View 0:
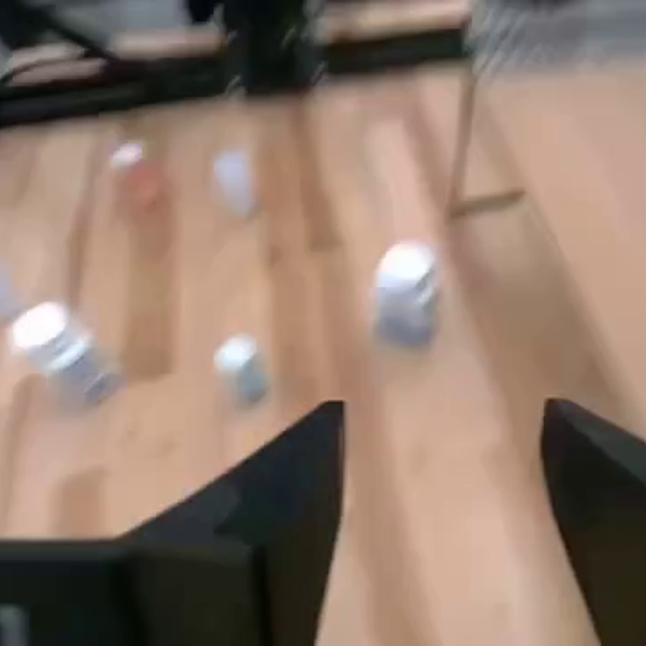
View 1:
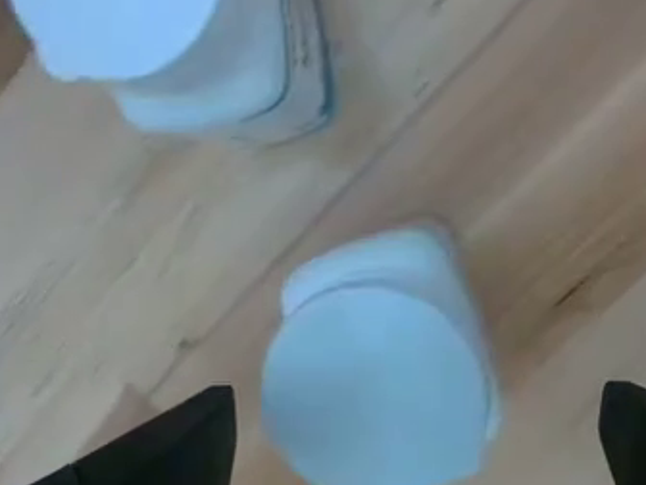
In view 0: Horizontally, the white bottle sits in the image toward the left.
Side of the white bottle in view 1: left.
